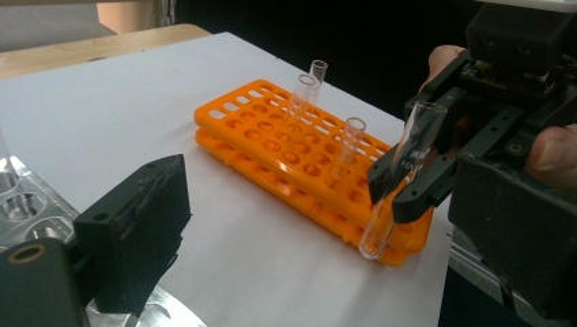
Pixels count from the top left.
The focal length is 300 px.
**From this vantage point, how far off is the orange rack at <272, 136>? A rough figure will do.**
29 centimeters

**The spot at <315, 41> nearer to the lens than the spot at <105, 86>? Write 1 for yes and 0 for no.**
0

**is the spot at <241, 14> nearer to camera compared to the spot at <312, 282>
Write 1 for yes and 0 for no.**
0

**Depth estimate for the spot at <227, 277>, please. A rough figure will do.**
22 centimeters

